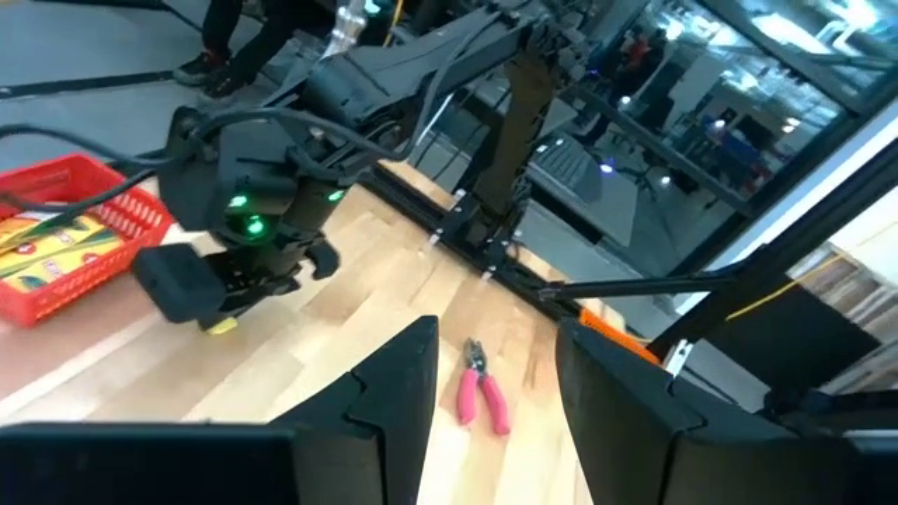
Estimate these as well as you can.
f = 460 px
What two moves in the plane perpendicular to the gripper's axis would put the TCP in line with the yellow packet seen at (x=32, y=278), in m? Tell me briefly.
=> You'd move 0.350m to the left and 0.084m down.
